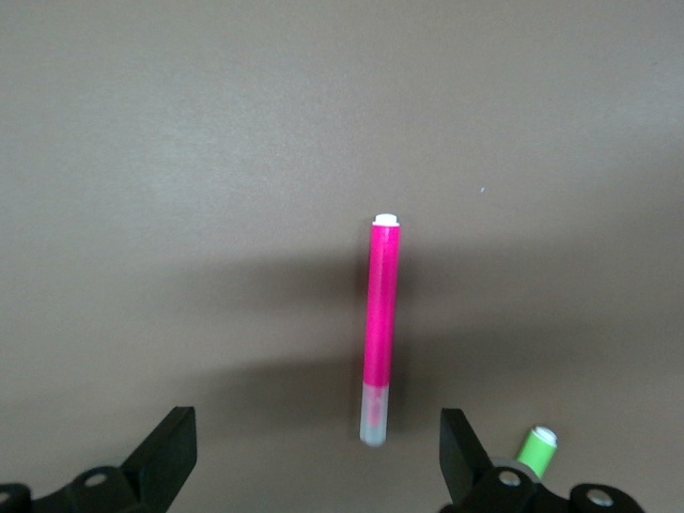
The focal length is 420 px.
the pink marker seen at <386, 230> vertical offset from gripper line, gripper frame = Up: 7.3 centimetres
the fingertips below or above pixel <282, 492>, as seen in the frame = Above
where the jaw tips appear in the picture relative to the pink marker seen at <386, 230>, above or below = Below
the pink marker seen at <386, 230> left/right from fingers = Right: 3.2 centimetres
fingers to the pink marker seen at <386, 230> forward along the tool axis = 6.5 centimetres
